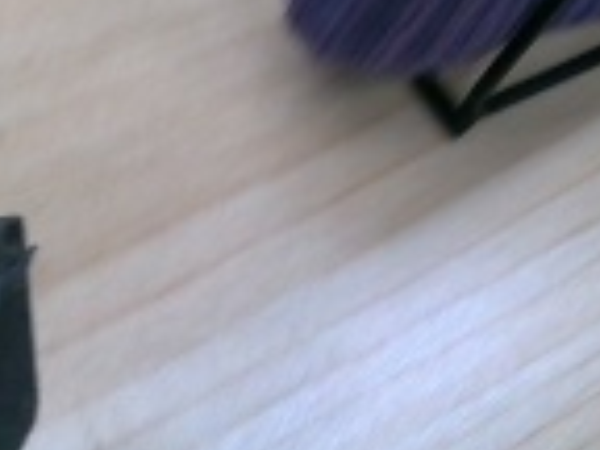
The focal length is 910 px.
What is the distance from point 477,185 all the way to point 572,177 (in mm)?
18

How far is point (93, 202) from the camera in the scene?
163mm

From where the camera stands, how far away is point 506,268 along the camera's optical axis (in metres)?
0.162

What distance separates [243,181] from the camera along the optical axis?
16.7 centimetres

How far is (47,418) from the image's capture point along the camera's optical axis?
0.145 m

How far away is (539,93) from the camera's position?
0.178m

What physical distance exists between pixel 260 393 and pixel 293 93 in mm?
60

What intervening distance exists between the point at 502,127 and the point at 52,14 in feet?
0.303

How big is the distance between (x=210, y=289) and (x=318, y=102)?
44 mm

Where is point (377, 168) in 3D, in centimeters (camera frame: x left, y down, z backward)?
(-1.4, -1.1, -17.0)

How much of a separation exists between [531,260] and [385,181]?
0.098ft

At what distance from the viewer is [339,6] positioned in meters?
0.149

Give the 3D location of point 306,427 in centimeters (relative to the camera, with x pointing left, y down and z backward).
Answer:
(-0.1, 3.3, -14.8)

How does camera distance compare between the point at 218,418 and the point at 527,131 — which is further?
the point at 527,131

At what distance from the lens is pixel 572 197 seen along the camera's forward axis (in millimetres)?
169

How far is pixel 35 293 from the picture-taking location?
0.507ft

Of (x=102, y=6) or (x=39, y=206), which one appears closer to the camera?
(x=39, y=206)

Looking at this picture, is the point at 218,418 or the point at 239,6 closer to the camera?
the point at 218,418

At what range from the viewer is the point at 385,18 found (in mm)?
146

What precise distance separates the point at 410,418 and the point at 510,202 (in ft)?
0.149

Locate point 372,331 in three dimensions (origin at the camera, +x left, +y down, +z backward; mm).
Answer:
(-12, 18, -155)
